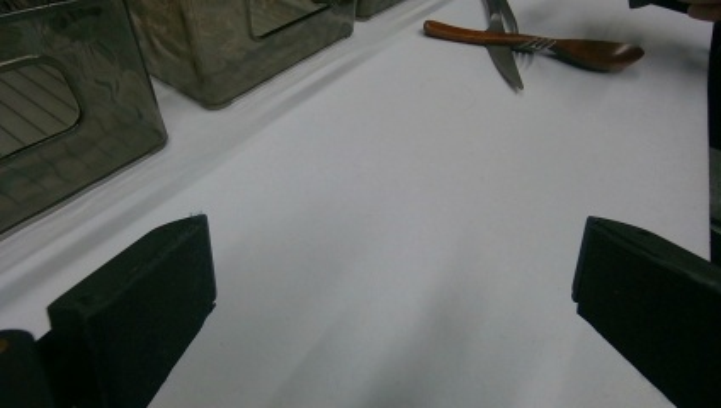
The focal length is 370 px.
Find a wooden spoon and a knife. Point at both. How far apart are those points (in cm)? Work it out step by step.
Wooden spoon: at (597, 55), depth ≈ 30.3 cm
Knife: at (502, 55), depth ≈ 30.3 cm
Gap in the image plane ≈ 7.9 cm
Depth gap = 30.3 - 30.3 = 0.0 cm
Total distance = √(gap in the image plane² + depth gap²) = √(7.9² + 0.0²) = 7.9 cm
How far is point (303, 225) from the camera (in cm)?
17.2
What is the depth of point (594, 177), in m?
0.217
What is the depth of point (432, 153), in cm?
21.6
